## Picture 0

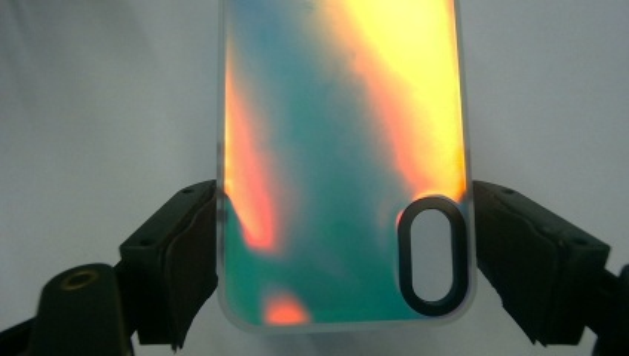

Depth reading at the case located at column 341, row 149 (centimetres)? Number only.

8.7

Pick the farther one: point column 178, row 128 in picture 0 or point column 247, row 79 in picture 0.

point column 178, row 128 in picture 0

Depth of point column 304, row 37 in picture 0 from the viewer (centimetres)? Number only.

8.9

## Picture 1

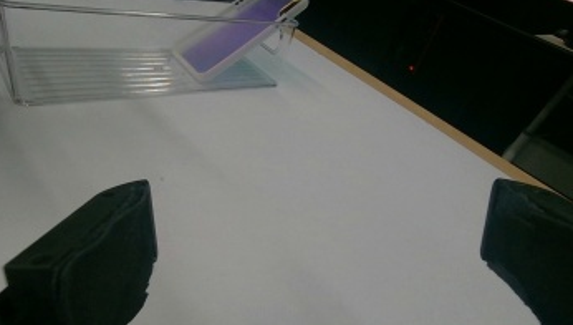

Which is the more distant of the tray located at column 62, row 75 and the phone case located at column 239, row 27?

phone case

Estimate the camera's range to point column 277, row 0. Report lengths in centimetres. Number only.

39.8

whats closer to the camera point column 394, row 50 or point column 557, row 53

point column 557, row 53

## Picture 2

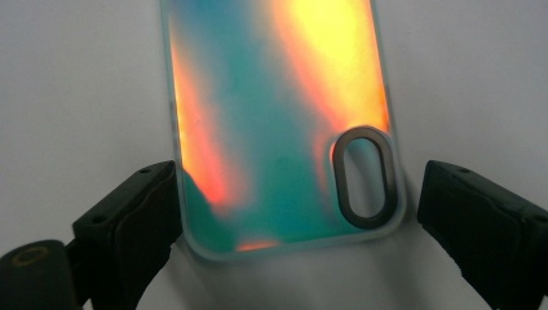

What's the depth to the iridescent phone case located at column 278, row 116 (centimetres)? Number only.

10.4

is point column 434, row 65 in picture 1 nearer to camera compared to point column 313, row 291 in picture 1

no

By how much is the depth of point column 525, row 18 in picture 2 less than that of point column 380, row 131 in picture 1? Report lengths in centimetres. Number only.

29.5

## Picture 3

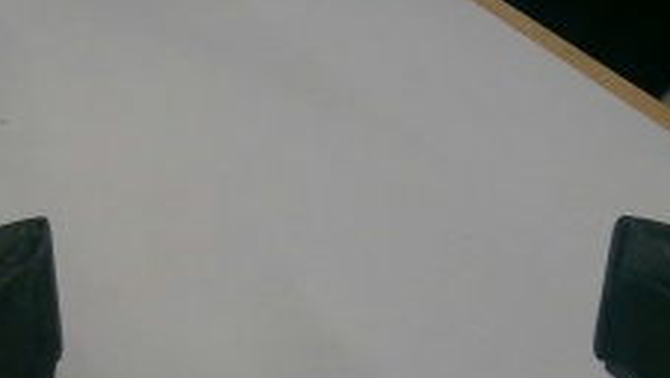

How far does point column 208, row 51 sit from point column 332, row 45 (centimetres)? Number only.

7.7

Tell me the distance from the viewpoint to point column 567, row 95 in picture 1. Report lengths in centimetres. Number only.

133.4

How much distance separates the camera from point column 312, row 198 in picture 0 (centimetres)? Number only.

8.6

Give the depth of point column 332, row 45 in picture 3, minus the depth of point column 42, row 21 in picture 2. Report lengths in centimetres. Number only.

24.5

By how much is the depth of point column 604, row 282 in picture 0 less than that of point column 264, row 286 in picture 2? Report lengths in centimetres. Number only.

3.5

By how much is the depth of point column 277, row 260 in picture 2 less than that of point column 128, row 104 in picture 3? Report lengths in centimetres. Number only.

15.4

